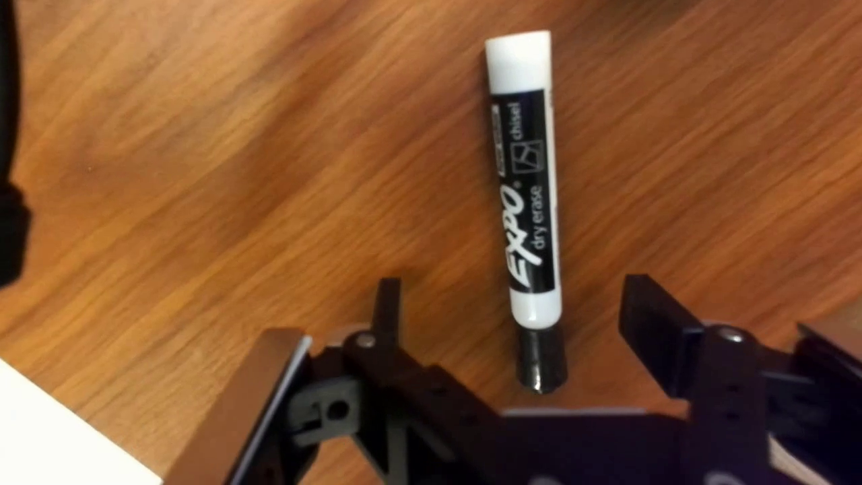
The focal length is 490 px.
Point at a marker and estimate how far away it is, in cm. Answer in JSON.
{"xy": [528, 203], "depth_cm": 14.1}
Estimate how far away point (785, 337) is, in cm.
18.7
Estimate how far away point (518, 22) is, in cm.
14.2
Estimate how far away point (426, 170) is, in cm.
15.4
